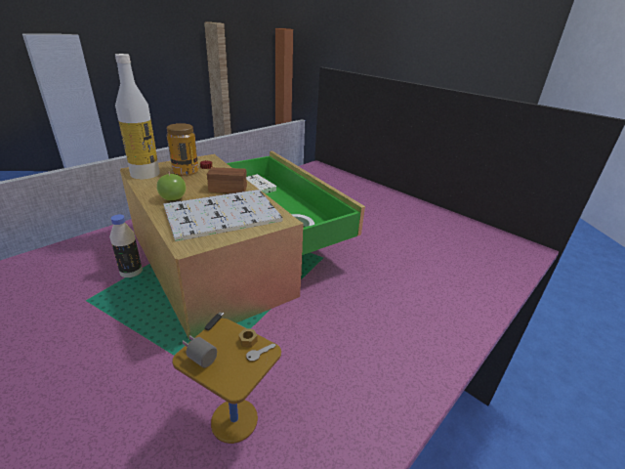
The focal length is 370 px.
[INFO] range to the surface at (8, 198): 106.2 cm
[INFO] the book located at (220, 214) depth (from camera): 82.9 cm
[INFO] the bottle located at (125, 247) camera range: 93.1 cm
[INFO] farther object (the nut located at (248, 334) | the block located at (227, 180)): the block
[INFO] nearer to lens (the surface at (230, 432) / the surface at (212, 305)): the surface at (230, 432)
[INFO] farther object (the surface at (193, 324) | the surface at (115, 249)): the surface at (115, 249)
